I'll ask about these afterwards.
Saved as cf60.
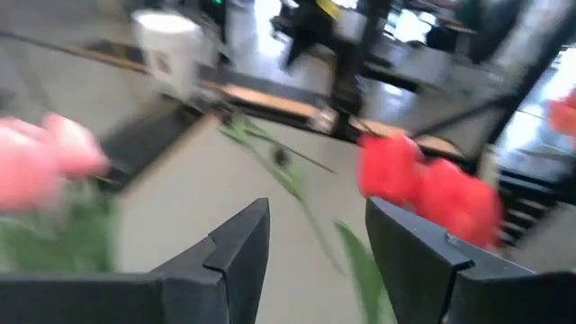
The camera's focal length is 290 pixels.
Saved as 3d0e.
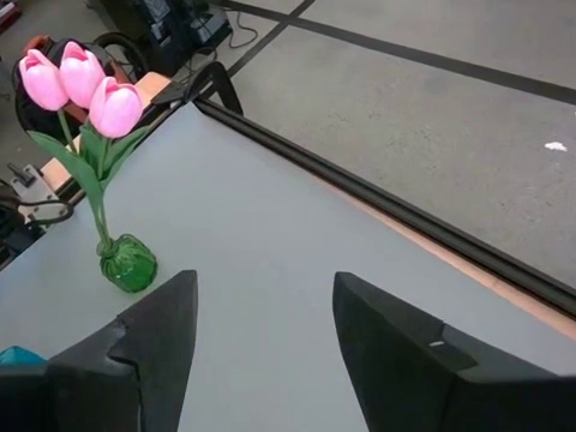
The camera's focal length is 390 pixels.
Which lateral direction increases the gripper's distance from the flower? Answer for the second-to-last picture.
right
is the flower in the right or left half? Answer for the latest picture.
left
